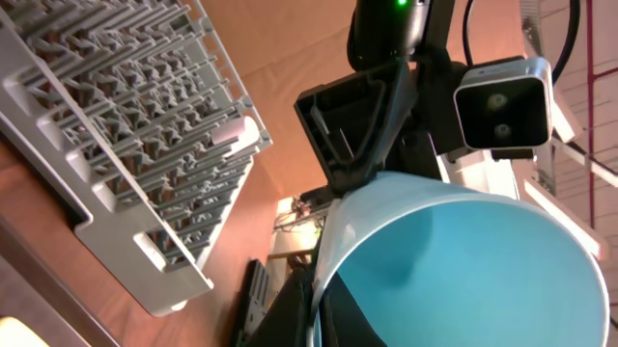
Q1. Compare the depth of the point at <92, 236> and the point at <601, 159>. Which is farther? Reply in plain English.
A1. The point at <601, 159> is farther.

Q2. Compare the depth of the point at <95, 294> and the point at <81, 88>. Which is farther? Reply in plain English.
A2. The point at <81, 88> is farther.

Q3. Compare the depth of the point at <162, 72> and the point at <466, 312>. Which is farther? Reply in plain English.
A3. The point at <162, 72> is farther.

